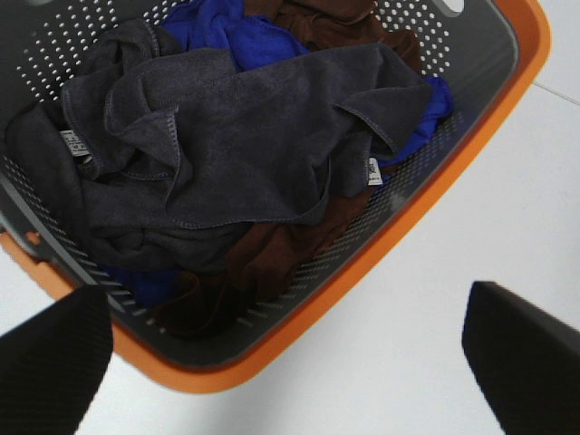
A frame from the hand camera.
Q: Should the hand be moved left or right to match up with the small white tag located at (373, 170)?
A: right
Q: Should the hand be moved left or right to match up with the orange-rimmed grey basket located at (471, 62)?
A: right
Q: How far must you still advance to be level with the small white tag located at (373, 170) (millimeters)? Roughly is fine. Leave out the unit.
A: 284
